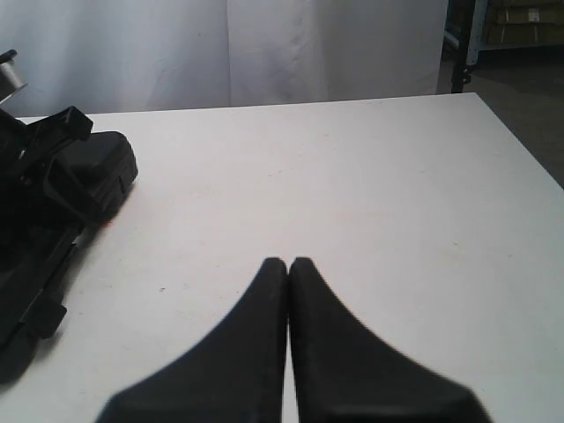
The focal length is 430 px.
Is it the case that pixel 419,313 lies farther from the camera than pixel 22,41?
no

So how far away from us is pixel 154,74 in this picture, in mm? Just the number.
803

Of pixel 498,106 and pixel 491,211, which lies nearer to the camera?
pixel 491,211

Estimate depth: pixel 48,277. Answer in mm. Just the number.
337

What distance is pixel 554,189 from the camera at, in mm? Just the number.
468

